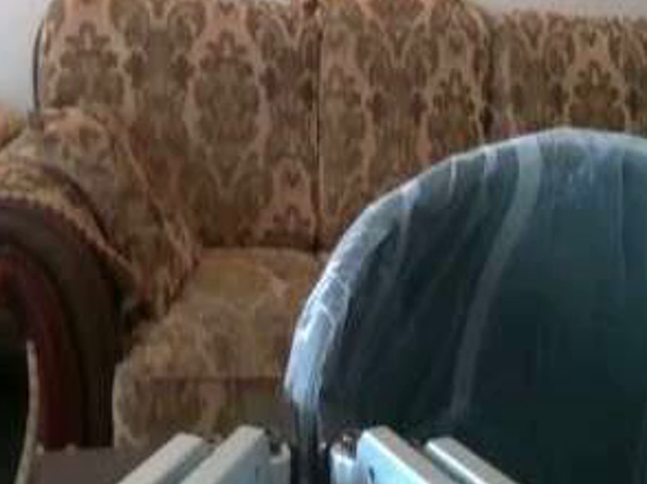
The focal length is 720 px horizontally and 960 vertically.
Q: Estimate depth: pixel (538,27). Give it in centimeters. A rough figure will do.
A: 216
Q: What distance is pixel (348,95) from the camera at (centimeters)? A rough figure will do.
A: 200
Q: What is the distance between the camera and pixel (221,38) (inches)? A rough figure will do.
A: 74
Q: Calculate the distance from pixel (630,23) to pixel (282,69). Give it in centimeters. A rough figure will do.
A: 111
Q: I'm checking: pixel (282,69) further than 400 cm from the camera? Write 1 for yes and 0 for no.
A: 0
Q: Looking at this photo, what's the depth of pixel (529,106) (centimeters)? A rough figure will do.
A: 211
